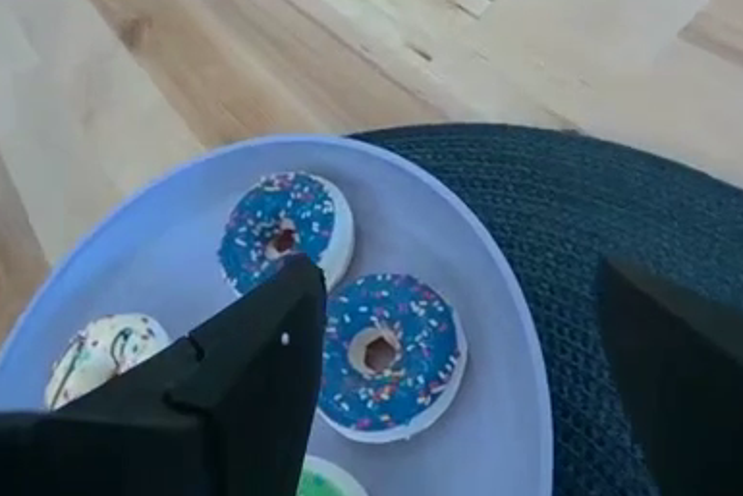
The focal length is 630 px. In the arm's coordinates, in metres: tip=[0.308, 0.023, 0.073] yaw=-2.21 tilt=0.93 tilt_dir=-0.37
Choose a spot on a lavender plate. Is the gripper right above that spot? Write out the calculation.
Lavender plate: pixel (473, 468)
Going straight down, the gripper lands at: (523, 356)
Gap right in the picture ≈ -0.017 m
Gap up in the picture ≈ -0.024 m
Picture right, in the arm's axes = (cos(yaw), sin(yaw)) = (cos(-2.21), sin(-2.21)) = (-0.597, -0.803)
Picture up, in the arm's axes = (-sin(yaw), cos(yaw)) = (0.803, -0.597)
Move = gap right × picture right + gap up × picture up = -0.017 × (-0.597, -0.803) + (-0.024) × (0.803, -0.597) = (-0.009, 0.028) m
Goal = tip + move = (0.308, 0.023) + (-0.009, 0.028) = (0.299, 0.051) m
Length of the move = √((-0.009)² + 0.028²) = 0.029 m
Lined up (within 0.02 m)? 0.029 ≥ 0.02, so no
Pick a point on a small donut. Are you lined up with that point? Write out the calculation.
Small donut: pixel (290, 217)
Going straight down, the gripper lands at: (523, 356)
Gap right in the picture ≈ -0.074 m
Gap up in the picture ≈ 0.054 m
Picture right, in the arm's axes = (cos(yaw), sin(yaw)) = (cos(-2.21), sin(-2.21)) = (-0.597, -0.803)
Picture up, in the arm's axes = (-sin(yaw), cos(yaw)) = (0.803, -0.597)
Move = gap right × picture right + gap up × picture up = -0.074 × (-0.597, -0.803) + 0.054 × (0.803, -0.597) = (0.088, 0.027) m
Goal = tip + move = (0.308, 0.023) + (0.088, 0.027) = (0.396, 0.050) m
Length of the move = √(0.088² + 0.027²) = 0.092 m
Lined up (within 0.02 m)? 0.092 ≥ 0.02, so no
